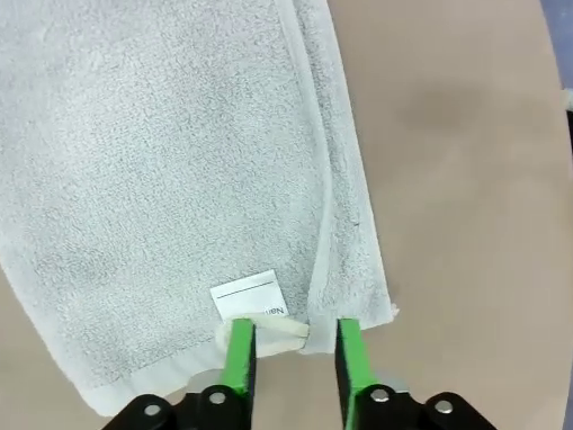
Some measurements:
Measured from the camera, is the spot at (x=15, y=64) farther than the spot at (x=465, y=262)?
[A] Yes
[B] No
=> B
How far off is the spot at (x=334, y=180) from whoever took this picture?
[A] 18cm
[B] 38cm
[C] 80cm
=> A
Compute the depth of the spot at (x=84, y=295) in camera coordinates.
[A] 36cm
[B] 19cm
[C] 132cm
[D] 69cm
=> B
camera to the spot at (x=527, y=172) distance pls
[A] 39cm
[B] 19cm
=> B
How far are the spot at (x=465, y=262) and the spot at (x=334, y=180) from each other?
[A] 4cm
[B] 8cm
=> B
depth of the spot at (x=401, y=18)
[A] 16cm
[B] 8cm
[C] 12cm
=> A
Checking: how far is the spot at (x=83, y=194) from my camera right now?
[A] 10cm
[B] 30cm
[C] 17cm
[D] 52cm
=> C
